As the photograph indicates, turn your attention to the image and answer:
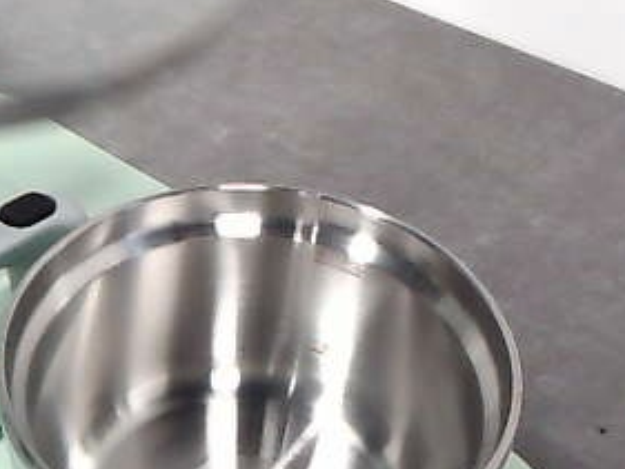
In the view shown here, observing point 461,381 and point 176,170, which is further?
point 176,170

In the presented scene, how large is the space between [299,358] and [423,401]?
0.05 metres

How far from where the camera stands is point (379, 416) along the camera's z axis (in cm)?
34.9

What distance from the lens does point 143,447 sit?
0.35m

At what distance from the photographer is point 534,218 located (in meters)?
0.60

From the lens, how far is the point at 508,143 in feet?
2.18

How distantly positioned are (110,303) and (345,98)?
0.38 metres

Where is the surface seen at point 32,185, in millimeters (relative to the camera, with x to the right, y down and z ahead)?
(-124, -22, 436)

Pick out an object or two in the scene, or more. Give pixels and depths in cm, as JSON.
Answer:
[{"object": "steamer", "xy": [259, 434], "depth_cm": 36.5}]

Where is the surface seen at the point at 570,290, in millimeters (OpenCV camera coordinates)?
(137, 30, 555)

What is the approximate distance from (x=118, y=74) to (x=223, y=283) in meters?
0.09

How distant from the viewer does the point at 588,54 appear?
2.422 ft

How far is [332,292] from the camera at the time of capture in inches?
14.02

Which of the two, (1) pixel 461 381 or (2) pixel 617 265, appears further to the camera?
(2) pixel 617 265

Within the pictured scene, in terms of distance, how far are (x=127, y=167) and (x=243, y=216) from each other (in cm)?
11.7

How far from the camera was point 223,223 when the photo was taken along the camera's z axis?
0.35 m

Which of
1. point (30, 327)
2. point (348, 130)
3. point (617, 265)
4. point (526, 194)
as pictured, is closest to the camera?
point (30, 327)

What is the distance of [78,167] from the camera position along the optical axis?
1.474ft
